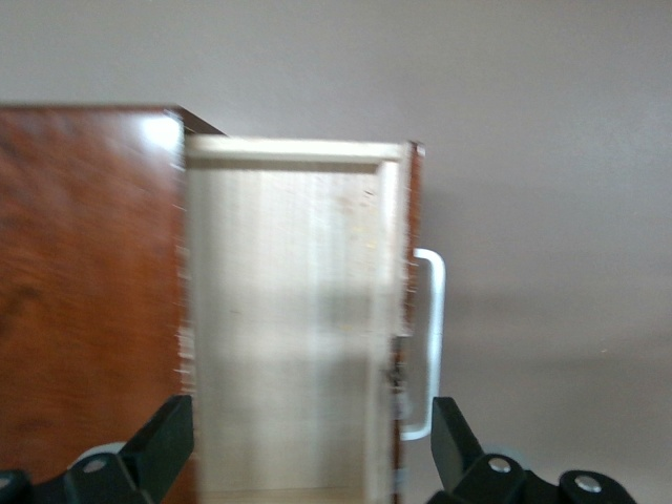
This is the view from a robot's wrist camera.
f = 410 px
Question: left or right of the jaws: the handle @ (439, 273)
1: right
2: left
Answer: 1

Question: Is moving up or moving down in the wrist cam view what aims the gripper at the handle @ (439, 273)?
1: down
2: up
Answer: 2

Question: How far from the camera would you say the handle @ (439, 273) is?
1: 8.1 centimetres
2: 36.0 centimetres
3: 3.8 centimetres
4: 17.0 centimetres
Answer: 2

